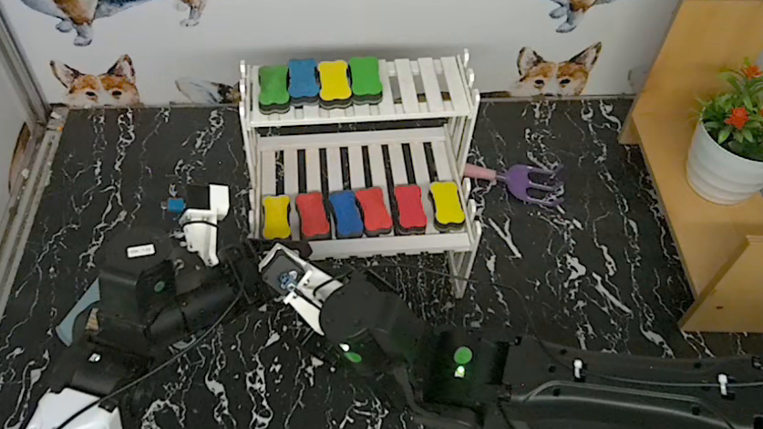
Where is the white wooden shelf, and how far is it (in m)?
(424, 115), 0.849 m
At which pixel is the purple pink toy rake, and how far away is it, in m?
(522, 178), 1.131 m
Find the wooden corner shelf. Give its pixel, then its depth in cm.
(742, 275), 83.1 cm
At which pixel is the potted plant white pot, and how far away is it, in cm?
(749, 128), 90.2 cm
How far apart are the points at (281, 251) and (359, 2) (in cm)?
59.5
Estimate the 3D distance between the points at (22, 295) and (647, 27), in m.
1.105
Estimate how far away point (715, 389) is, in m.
0.462
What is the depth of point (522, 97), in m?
1.278
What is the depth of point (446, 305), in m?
0.984
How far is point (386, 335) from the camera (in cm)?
53.6
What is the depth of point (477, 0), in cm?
112.4
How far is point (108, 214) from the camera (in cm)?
109.2
